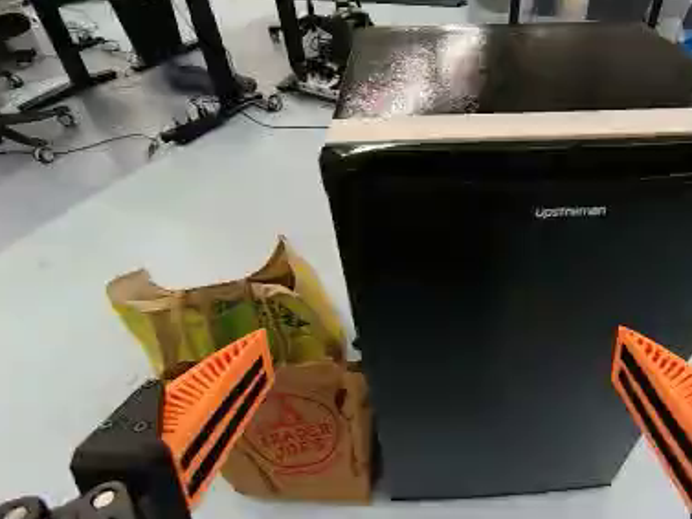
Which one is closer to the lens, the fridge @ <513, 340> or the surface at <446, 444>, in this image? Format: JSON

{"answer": "fridge @ <513, 340>"}

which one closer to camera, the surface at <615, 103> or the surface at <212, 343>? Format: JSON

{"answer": "surface at <615, 103>"}

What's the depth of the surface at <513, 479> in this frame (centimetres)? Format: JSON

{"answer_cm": 78.9}

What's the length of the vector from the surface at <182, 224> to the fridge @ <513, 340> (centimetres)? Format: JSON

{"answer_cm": 142.7}

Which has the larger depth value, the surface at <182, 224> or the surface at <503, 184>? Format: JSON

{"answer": "surface at <182, 224>"}

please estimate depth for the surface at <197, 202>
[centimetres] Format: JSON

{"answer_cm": 179.7}

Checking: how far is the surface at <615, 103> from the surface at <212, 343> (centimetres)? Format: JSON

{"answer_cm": 96.4}

